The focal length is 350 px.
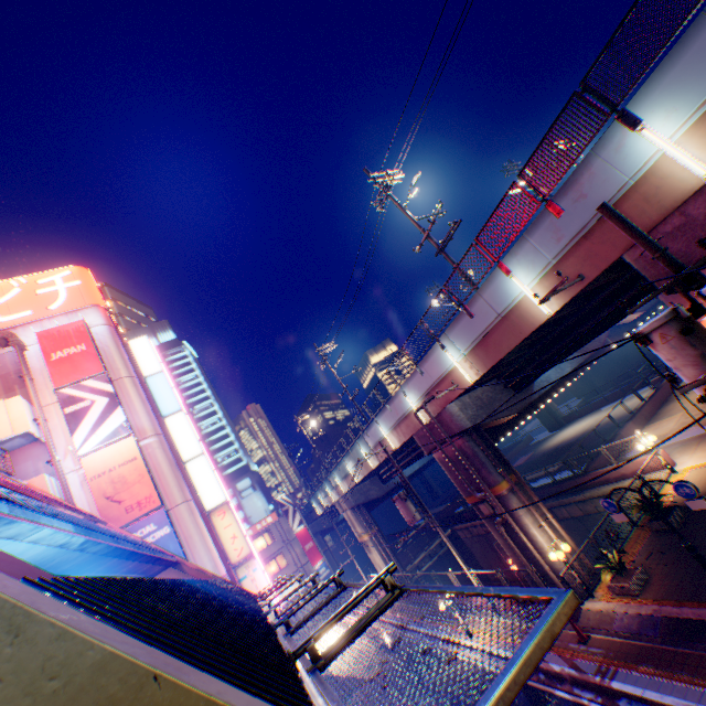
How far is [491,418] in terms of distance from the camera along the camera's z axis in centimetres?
1739

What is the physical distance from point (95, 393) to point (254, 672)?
2390cm

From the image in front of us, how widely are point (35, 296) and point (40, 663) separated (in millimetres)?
31139

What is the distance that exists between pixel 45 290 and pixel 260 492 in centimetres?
5602

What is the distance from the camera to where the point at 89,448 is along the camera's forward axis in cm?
1934

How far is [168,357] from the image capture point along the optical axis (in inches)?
3147

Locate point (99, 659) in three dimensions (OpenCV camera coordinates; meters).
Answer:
(-0.80, 0.96, 1.11)

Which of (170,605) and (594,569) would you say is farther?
(594,569)

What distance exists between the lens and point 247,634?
10.7ft

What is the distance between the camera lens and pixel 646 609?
37.5 feet

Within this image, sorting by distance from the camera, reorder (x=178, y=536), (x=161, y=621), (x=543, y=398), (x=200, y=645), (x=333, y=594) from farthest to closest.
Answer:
(x=543, y=398)
(x=178, y=536)
(x=333, y=594)
(x=161, y=621)
(x=200, y=645)

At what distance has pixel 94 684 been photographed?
42.4 inches

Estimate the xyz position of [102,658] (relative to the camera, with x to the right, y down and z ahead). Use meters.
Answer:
(-0.79, 0.96, 1.11)

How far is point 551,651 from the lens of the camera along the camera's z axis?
12.9 meters

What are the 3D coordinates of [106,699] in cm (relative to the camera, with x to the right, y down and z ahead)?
(-75, 105, 107)

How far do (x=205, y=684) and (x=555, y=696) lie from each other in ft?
52.0

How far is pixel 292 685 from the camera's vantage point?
216 centimetres

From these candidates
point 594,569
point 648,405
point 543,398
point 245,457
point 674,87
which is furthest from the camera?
point 245,457

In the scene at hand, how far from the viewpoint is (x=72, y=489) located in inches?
746

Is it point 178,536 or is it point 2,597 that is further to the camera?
point 178,536

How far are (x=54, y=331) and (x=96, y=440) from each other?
8119mm

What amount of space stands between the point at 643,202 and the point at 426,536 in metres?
41.5

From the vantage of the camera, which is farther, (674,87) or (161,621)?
(674,87)
